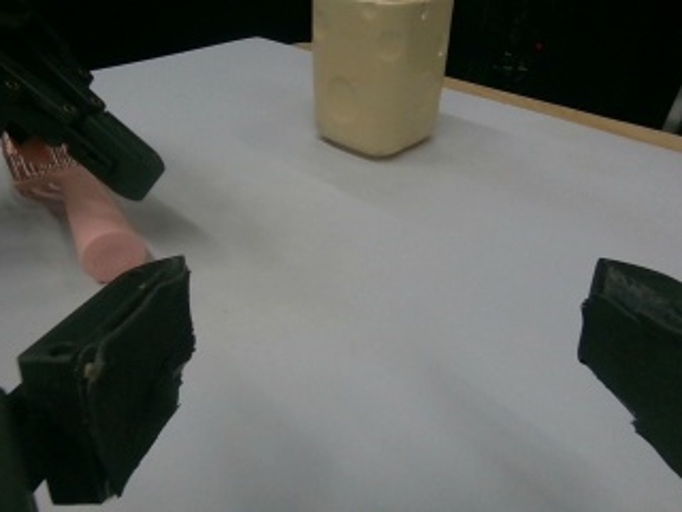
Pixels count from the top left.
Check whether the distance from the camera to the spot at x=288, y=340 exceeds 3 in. Yes.
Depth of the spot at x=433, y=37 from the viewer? 12.7 in.
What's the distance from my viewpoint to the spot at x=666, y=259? 10.2 in.
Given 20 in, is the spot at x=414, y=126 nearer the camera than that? Yes.
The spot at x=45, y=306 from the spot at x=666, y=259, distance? 13.0 in.
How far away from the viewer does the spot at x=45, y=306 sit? 8.9 in.
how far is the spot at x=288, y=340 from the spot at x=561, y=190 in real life 8.8 in.
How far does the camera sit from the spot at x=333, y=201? 12.1 in.
